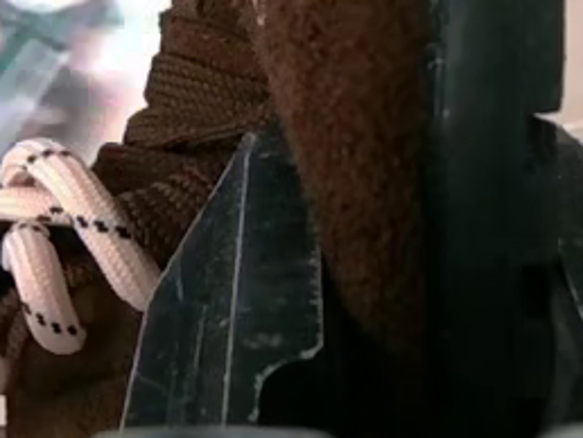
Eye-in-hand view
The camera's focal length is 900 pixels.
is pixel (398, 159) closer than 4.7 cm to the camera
No.
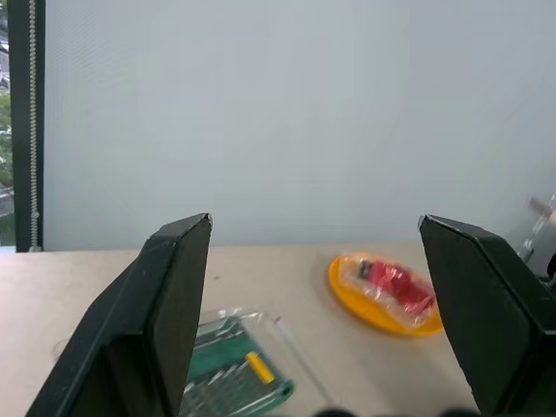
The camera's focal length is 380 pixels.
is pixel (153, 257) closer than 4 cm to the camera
No.
